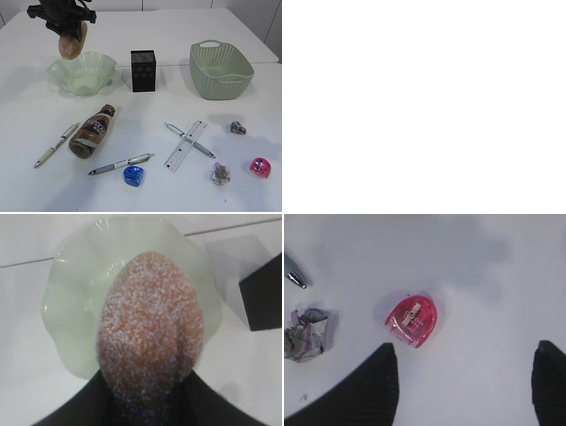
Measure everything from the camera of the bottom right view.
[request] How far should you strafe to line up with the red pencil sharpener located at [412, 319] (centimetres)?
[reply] 4.0 left
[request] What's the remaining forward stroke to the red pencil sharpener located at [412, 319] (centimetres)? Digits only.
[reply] 12.4
